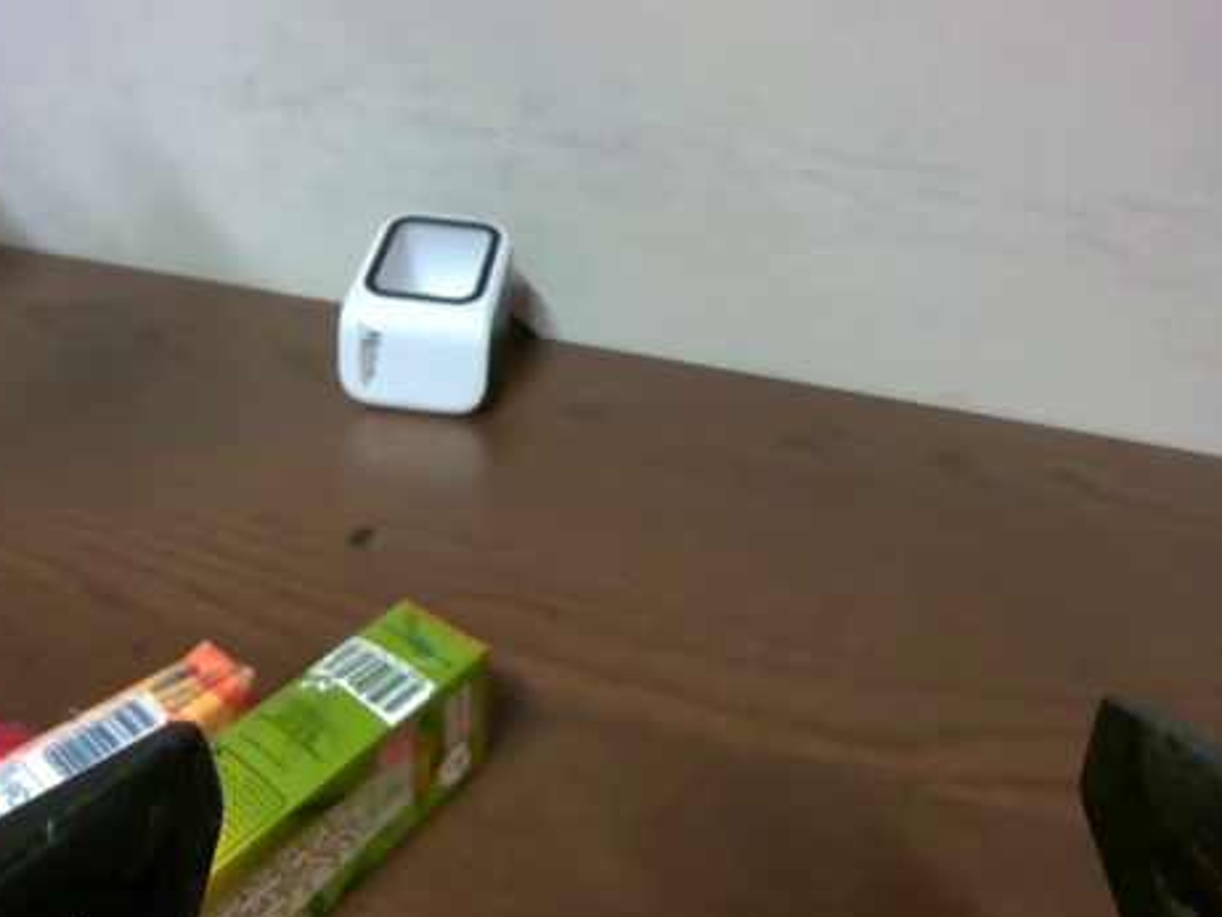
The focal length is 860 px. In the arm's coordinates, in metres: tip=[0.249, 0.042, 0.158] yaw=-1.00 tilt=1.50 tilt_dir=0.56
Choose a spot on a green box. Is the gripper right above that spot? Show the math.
Green box: pixel (356, 751)
Spot straight below the gripper: below the image
Offset right in the image: about -0.064 m
Offset up in the image: about 0.098 m
Image right, in the arm's axes = (cos(yaw), sin(yaw)) = (cos(-1.00), sin(-1.00)) = (0.540, -0.841)
Image up, in the arm's axes = (-sin(yaw), cos(yaw)) = (0.841, 0.540)
Move = offset right * image right + offset up * image up = -0.064 * (0.540, -0.841) + 0.098 * (0.841, 0.540) = (0.048, 0.107) m
Target = tip + move = (0.249, 0.042) + (0.048, 0.107) = (0.297, 0.149) m
Distance to move = sqrt(0.048^2 + 0.107^2) = 0.117 m
Lined up (within 0.02 m)? 0.117 >= 0.02, so no
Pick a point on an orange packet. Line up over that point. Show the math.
Orange packet: pixel (197, 690)
Spot straight below the gripper: below the image
Offset right in the image: about -0.114 m
Offset up in the image: about 0.116 m
Image right, in the arm's axes = (cos(yaw), sin(yaw)) = (cos(-1.00), sin(-1.00)) = (0.540, -0.841)
Image up, in the arm's axes = (-sin(yaw), cos(yaw)) = (0.841, 0.540)
Move = offset right * image right + offset up * image up = -0.114 * (0.540, -0.841) + 0.116 * (0.841, 0.540) = (0.036, 0.159) m
Target = tip + move = (0.249, 0.042) + (0.036, 0.159) = (0.285, 0.201) m
Distance to move = sqrt(0.036^2 + 0.159^2) = 0.163 m
Lined up to begin with (within 0.02 m)? 0.163 >= 0.02, so no
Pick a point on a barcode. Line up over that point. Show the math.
Barcode: pixel (361, 666)
Spot straight below the gripper: below the image
Offset right in the image: about -0.071 m
Offset up in the image: about 0.128 m
Image right, in the arm's axes = (cos(yaw), sin(yaw)) = (cos(-1.00), sin(-1.00)) = (0.540, -0.841)
Image up, in the arm's axes = (-sin(yaw), cos(yaw)) = (0.841, 0.540)
Move = offset right * image right + offset up * image up = -0.071 * (0.540, -0.841) + 0.128 * (0.841, 0.540) = (0.069, 0.129) m
Target = tip + move = (0.249, 0.042) + (0.069, 0.129) = (0.318, 0.171) m
Distance to move = sqrt(0.069^2 + 0.129^2) = 0.146 m
Lined up to begin with (within 0.02 m)? 0.146 >= 0.02, so no
